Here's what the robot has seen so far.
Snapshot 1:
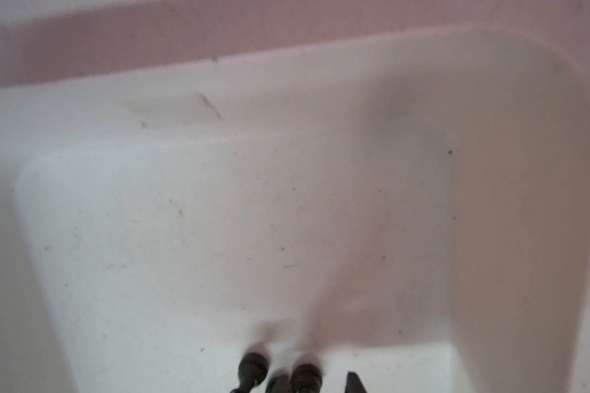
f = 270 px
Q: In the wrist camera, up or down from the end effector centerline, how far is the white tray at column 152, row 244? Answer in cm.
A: 3.7 cm up in the wrist view.
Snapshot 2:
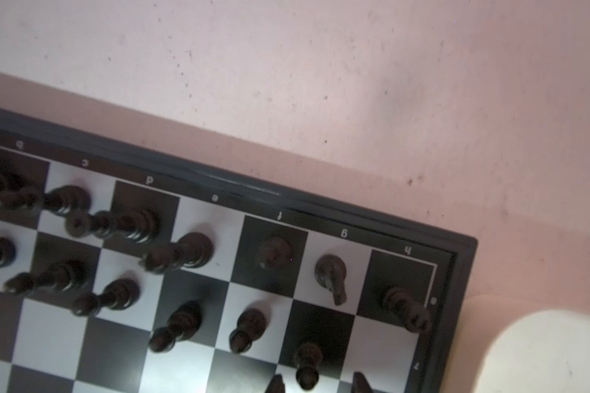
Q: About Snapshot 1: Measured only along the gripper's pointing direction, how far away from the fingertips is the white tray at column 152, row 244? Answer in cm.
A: About 3.0 cm, forward only.
